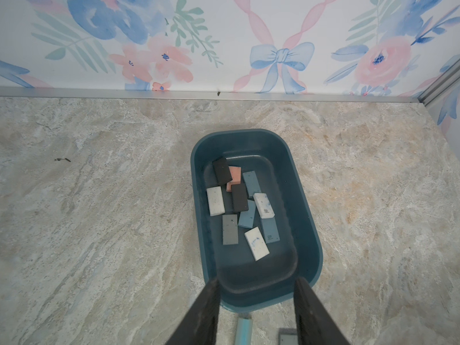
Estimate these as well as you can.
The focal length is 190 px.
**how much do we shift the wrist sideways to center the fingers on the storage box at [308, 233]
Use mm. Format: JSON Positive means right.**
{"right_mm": 76}

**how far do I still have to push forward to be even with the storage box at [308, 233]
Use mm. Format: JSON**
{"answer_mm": 165}

